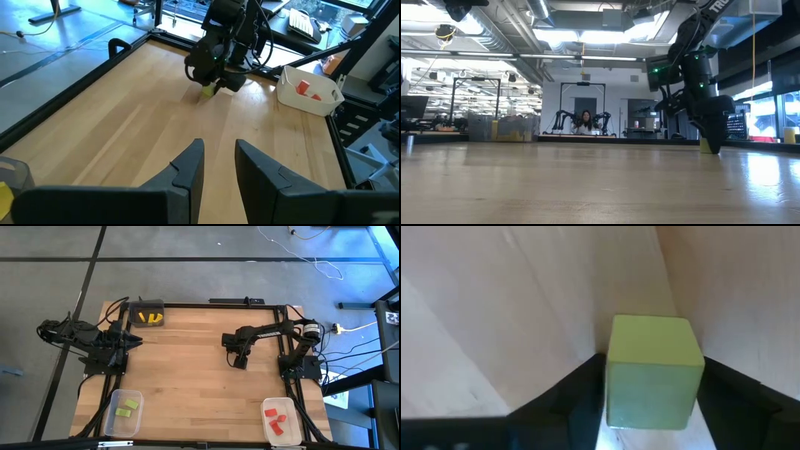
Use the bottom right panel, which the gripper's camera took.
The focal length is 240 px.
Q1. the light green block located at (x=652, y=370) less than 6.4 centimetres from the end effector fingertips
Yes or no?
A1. yes

